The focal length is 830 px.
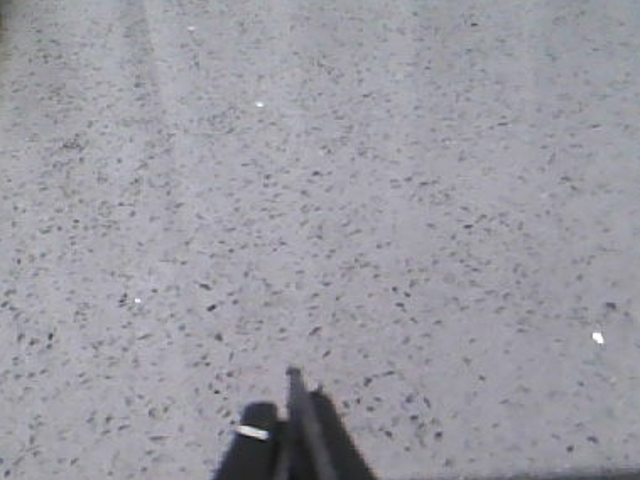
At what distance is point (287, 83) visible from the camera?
30.8 centimetres

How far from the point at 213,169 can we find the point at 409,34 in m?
0.119

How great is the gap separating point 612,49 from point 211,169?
0.160m

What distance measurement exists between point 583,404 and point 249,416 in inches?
3.87

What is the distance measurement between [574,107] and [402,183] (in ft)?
0.241

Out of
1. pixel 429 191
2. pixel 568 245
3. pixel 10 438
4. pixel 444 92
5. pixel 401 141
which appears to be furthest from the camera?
pixel 444 92

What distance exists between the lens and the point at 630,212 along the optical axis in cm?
23.5

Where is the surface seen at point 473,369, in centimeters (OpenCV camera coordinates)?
(3.4, 2.9, 18.9)

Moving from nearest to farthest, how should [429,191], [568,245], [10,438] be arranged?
[10,438], [568,245], [429,191]

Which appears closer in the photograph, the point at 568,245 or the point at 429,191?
the point at 568,245

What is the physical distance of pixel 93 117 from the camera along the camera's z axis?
295 mm

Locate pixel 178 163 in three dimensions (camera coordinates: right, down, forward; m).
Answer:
(-0.046, -0.025, 0.266)

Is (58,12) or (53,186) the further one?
(58,12)

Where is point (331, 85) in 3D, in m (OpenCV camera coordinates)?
(0.004, -0.057, 0.305)

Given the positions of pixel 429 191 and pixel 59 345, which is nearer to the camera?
pixel 59 345

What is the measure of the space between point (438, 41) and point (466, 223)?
0.123m

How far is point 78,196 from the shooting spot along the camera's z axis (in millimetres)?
253

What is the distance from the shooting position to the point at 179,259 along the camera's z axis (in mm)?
226

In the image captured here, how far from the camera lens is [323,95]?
29.9 cm

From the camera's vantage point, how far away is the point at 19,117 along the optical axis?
0.296 metres

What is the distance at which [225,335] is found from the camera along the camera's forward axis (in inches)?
7.92

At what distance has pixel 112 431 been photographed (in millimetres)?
178

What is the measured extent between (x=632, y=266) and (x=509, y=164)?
0.054m
